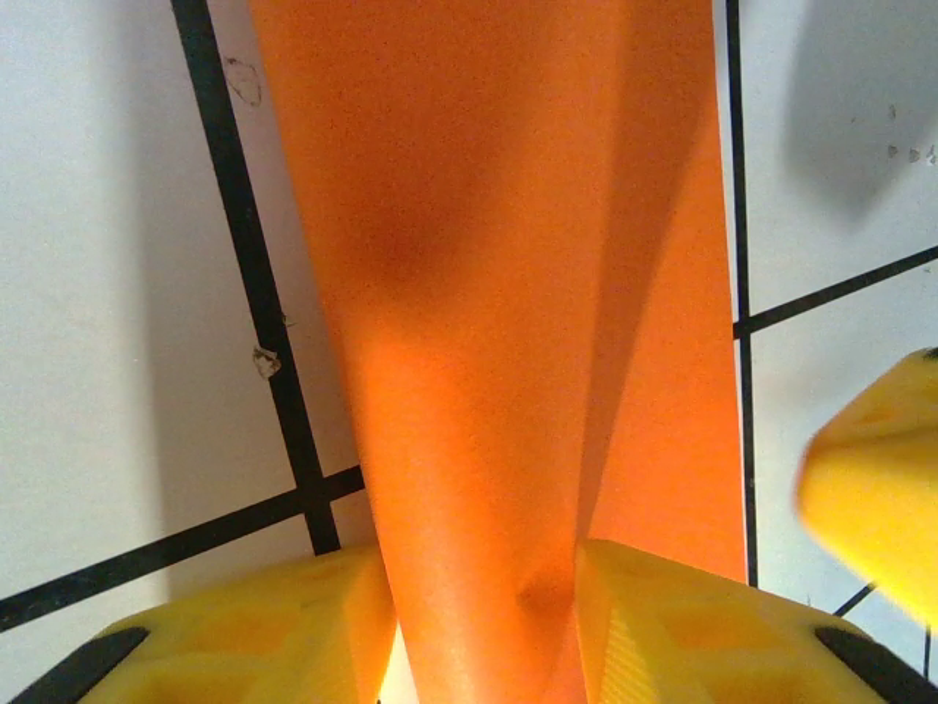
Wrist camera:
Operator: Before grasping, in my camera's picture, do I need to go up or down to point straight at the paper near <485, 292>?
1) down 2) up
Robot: 2) up
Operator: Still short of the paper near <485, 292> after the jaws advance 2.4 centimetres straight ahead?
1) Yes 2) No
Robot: 2) No
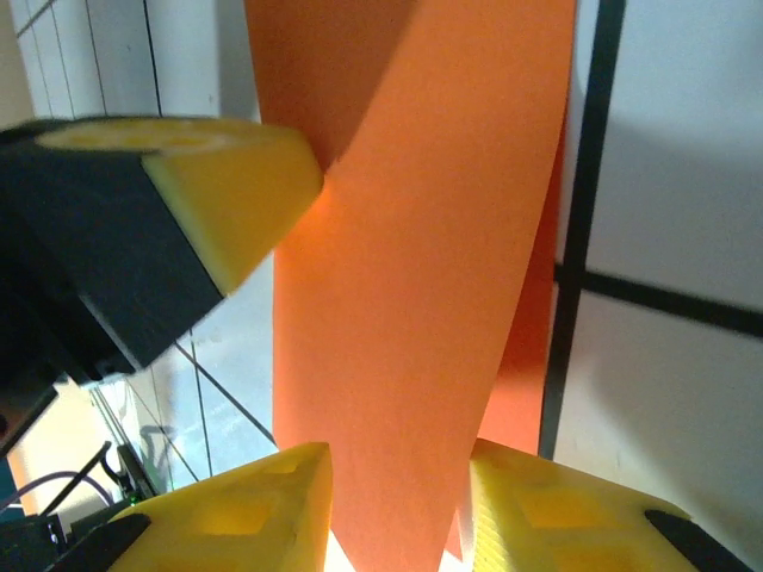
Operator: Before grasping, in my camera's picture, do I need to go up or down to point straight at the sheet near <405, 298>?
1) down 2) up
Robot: 2) up
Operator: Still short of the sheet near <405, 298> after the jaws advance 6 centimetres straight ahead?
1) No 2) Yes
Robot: 1) No
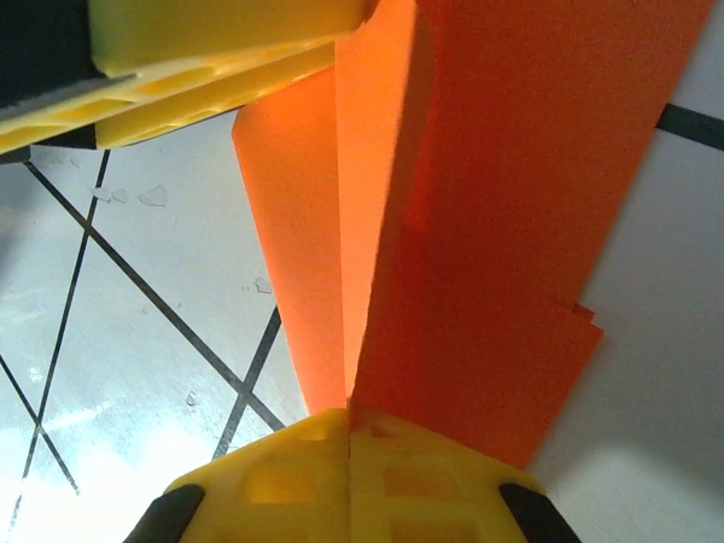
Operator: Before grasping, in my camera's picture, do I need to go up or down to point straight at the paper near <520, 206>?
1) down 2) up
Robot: 2) up
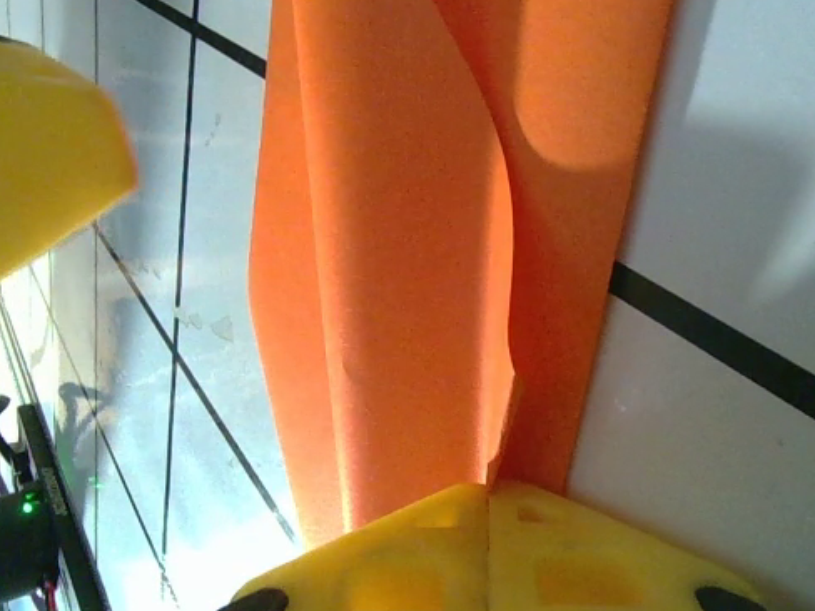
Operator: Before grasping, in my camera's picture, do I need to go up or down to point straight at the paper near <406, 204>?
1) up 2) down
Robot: 1) up
